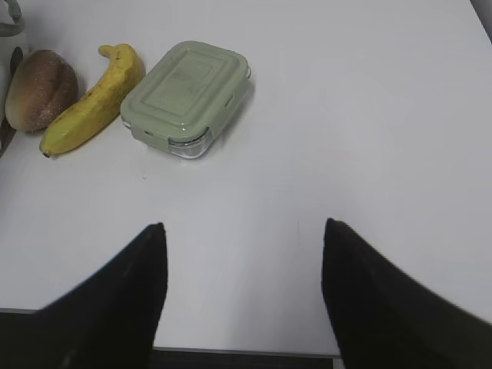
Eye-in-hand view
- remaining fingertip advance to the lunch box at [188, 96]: 11.4 inches.
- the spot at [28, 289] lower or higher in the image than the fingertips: Lower.
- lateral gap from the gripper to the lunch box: Left by 2.1 inches.
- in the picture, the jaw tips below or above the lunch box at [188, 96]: Below.
